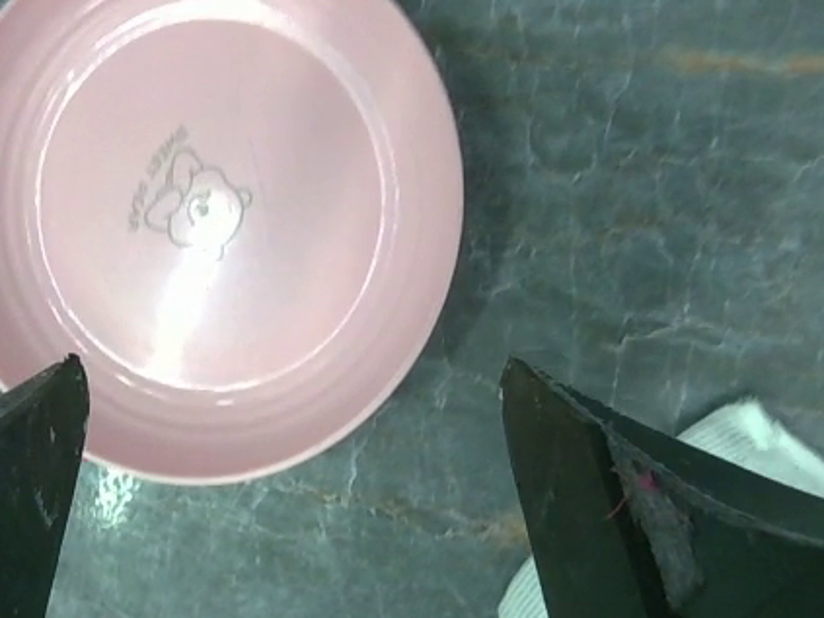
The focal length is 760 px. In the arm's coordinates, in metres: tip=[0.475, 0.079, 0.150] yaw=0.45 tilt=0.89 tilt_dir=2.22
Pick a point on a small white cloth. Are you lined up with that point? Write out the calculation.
Small white cloth: pixel (743, 435)
Spot straight below the gripper: (378, 336)
Error right in the image ≈ 0.116 m
Error up in the image ≈ -0.031 m
Image right, in the arm's axes = (cos(yaw), sin(yaw)) = (cos(0.45), sin(0.45)) = (0.900, 0.435)
Image up, in the arm's axes = (-sin(yaw), cos(yaw)) = (-0.435, 0.900)
Move = error right × image right + error up × image up = 0.116 × (0.900, 0.435) + (-0.031) × (-0.435, 0.900) = (0.118, 0.023) m
Target = tip + move = (0.475, 0.079) + (0.118, 0.023) = (0.593, 0.102) m
Length of the move = √(0.118² + 0.023²) = 0.120 m
Lined up (within 0.02 m)? 0.120 ≥ 0.02, so no
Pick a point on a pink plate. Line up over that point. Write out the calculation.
Pink plate: pixel (201, 182)
Spot straight below the gripper: (378, 336)
Error right in the image ≈ -0.068 m
Error up in the image ≈ 0.056 m
Image right, in the arm's axes = (cos(yaw), sin(yaw)) = (cos(0.45), sin(0.45)) = (0.900, 0.435)
Image up, in the arm's axes = (-sin(yaw), cos(yaw)) = (-0.435, 0.900)
Move = error right × image right + error up × image up = -0.068 × (0.900, 0.435) + 0.056 × (-0.435, 0.900) = (-0.086, 0.021) m
Target = tip + move = (0.475, 0.079) + (-0.086, 0.021) = (0.389, 0.100) m
Length of the move = √((-0.086)² + 0.021²) = 0.089 m
Already lined up (within 0.02 m)? 0.089 ≥ 0.02, so no
